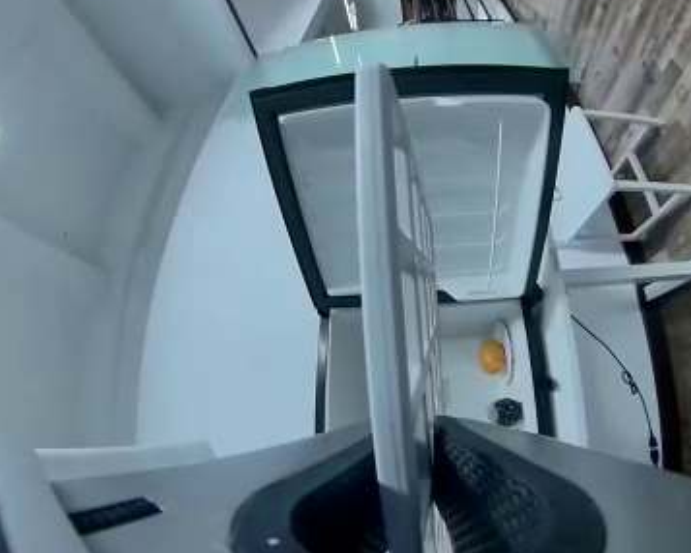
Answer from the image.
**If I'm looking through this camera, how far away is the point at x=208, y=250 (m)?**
Around 1.55 meters

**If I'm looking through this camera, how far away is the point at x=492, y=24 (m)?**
Around 1.65 meters

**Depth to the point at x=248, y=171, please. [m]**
Around 1.70 meters

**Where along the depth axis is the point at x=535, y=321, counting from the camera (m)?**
Around 0.53 meters

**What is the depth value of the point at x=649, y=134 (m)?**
Around 0.71 meters

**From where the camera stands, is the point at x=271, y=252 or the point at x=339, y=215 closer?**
The point at x=339, y=215

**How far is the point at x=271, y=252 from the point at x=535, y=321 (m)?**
Around 1.18 meters

